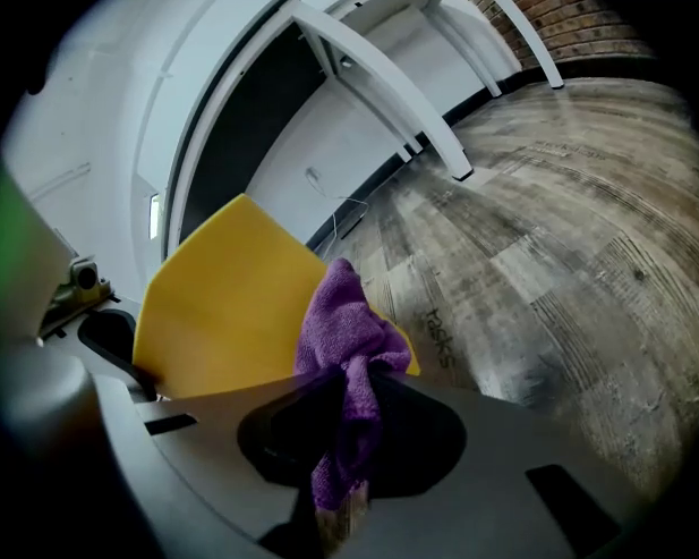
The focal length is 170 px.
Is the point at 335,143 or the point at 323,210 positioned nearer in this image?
the point at 335,143

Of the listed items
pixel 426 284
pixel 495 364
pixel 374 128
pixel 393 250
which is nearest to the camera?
pixel 495 364

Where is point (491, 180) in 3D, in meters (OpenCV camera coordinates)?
(0.353, -0.253, 0.321)

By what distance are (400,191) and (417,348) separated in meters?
0.75

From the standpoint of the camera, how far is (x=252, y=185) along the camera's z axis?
1098 mm

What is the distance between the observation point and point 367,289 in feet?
1.53

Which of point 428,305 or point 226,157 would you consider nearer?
point 428,305

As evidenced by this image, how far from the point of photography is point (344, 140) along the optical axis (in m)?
0.93

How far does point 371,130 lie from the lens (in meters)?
0.88

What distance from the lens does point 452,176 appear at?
0.45m

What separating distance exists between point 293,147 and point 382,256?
40.55 inches

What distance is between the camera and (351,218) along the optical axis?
3.610 feet

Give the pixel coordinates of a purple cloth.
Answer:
(344,335)

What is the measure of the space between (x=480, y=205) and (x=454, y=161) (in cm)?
18.5

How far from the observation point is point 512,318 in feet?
0.54

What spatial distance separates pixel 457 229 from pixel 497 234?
0.10 meters

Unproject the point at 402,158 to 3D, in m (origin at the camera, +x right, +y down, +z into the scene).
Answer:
(0.339, -0.792, 0.956)

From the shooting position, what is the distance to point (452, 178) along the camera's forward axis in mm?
464
